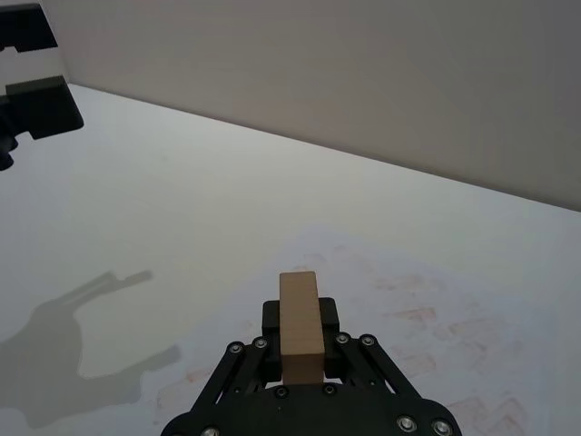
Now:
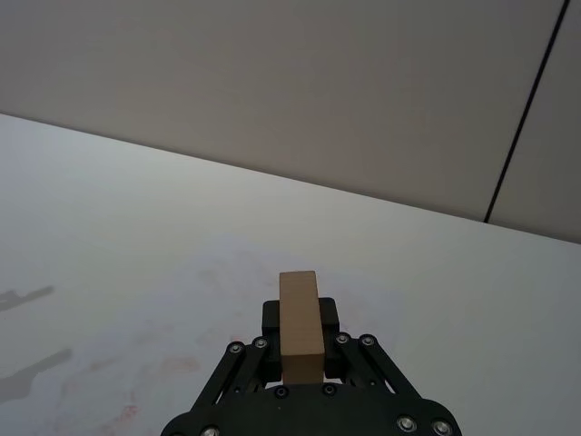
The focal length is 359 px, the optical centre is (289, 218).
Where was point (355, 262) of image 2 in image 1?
[498, 270]
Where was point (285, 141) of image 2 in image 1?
[395, 121]
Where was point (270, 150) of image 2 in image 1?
[374, 131]
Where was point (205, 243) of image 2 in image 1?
[312, 235]
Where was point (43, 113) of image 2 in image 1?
[126, 87]
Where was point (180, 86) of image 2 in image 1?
[276, 57]
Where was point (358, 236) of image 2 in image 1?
[493, 238]
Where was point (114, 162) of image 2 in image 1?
[200, 139]
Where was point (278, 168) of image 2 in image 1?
[381, 152]
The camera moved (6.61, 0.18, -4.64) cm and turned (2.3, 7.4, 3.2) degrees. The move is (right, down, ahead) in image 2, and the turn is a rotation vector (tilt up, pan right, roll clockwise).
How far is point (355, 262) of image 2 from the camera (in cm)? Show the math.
In image 1: (498, 270)
Lens distortion: small
Without the rotation = (498, 270) rotated by (-2.3, -7.4, -3.2) degrees = (444, 271)
Shift in x = 444 - 355 = 89 px
Pixels from centre = 444 - 289 = 155 px
Depth = (focal length * move right - pixels from centre * move ahead) / shift = (359 * 6.61 - 155 * (-4.64)) / 89 = (2372.99 - (-719.2)) / 89 = 3092.19 / 89 = 34.7 cm
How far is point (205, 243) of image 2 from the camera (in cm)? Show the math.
In image 1: (312, 235)
Lens distortion: small
Without the rotation = (312, 235) rotated by (-2.3, -7.4, -3.2) degrees = (267, 249)
Shift in x = 267 - 205 = 62 px
Pixels from centre = 267 - 289 = -22 px
Depth = (focal length * move right - pixels from centre * move ahead) / shift = (359 * 6.61 - (-22) * (-4.64)) / 62 = (2372.99 - 102.08) / 62 = 2270.91 / 62 = 36.6 cm
